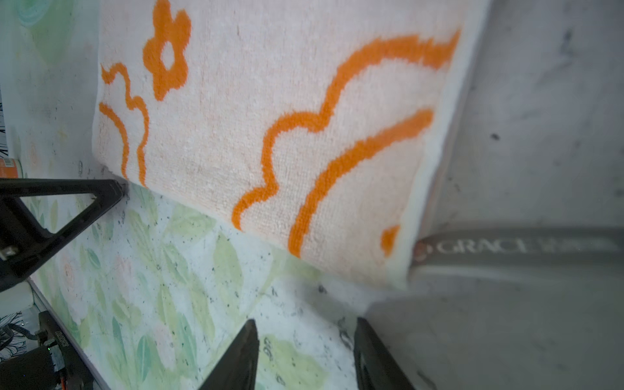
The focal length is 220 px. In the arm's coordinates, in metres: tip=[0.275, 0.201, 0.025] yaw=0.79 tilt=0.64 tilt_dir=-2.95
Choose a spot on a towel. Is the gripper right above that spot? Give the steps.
Towel: at (270, 117)
Where the gripper would land: (318, 313)
Gap right in the picture ≈ -0.020 m
Gap up in the picture ≈ 0.087 m
Picture right, in the arm's axes = (cos(yaw), sin(yaw)) = (cos(0.79), sin(0.79)) = (0.704, 0.710)
Picture up, in the arm's axes = (-sin(yaw), cos(yaw)) = (-0.710, 0.704)
Move = gap right × picture right + gap up × picture up = -0.020 × (0.704, 0.710) + 0.087 × (-0.710, 0.704) = (-0.076, 0.047) m
New position = tip + move = (0.275, 0.201) + (-0.076, 0.047) = (0.199, 0.248) m
Length of the move = √((-0.076)² + 0.047²) = 0.089 m
Lined up (within 0.02 m)? 0.089 ≥ 0.02, so no
